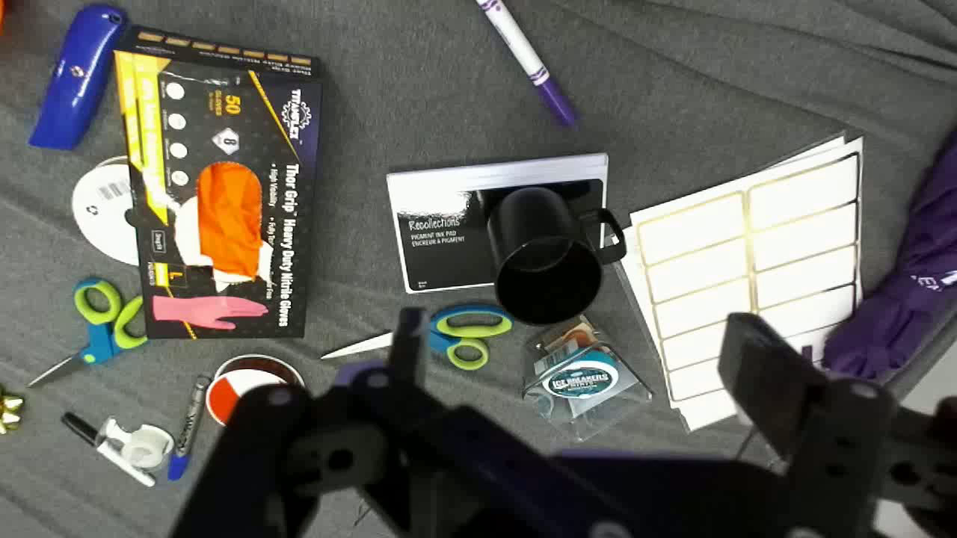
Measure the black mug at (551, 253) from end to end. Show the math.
Real size ~ 10.1 cm
Edge pixels: (494, 262), (624, 243)
Size in the image = sqrt((624 - 494)**2 + (262 - 243)**2) = 131 px
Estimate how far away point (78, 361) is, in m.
0.581
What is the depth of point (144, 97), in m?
0.366
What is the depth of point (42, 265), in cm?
51.9
